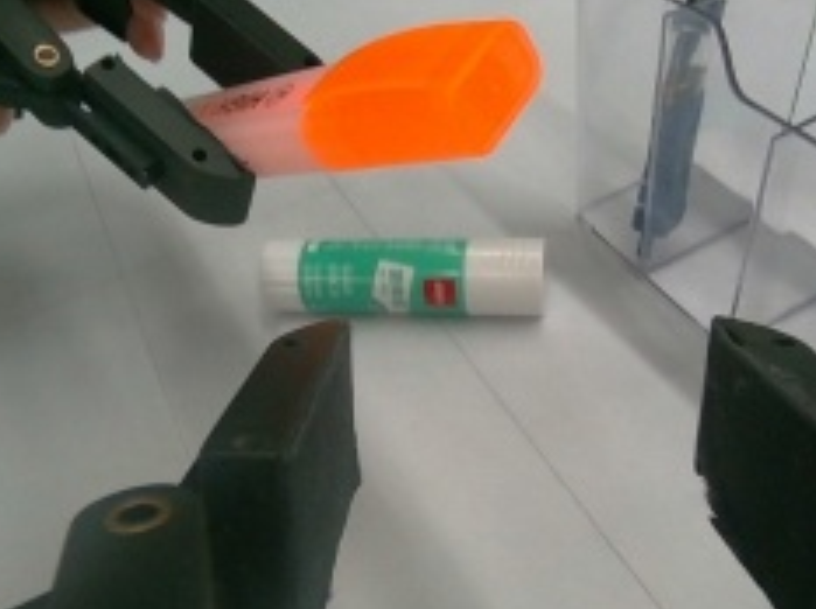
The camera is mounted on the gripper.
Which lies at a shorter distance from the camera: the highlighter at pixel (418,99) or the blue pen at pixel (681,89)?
The highlighter.

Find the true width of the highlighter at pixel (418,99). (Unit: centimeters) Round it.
2 centimeters.

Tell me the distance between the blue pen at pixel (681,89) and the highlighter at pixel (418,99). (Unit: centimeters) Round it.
11 centimeters.

